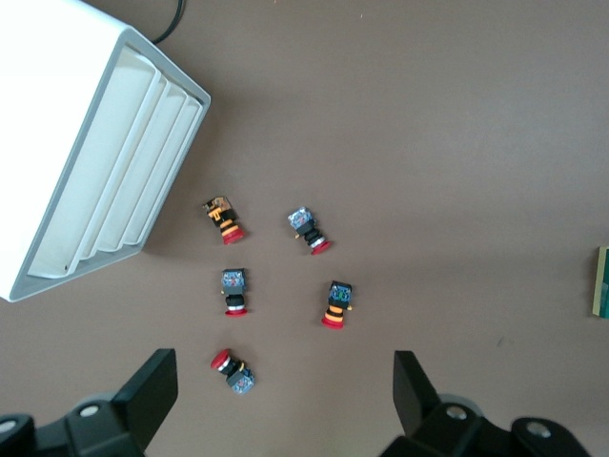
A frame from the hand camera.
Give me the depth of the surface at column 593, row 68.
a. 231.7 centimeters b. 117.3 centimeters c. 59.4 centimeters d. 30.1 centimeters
c. 59.4 centimeters
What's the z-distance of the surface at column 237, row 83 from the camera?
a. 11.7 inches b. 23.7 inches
b. 23.7 inches
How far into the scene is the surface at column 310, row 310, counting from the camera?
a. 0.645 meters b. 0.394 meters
a. 0.645 meters
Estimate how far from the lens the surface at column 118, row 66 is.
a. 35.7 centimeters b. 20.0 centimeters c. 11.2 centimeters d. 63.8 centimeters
a. 35.7 centimeters
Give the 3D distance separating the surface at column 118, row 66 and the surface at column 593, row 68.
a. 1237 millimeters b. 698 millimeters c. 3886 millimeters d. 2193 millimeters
b. 698 millimeters
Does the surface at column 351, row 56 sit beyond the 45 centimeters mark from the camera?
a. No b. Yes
b. Yes
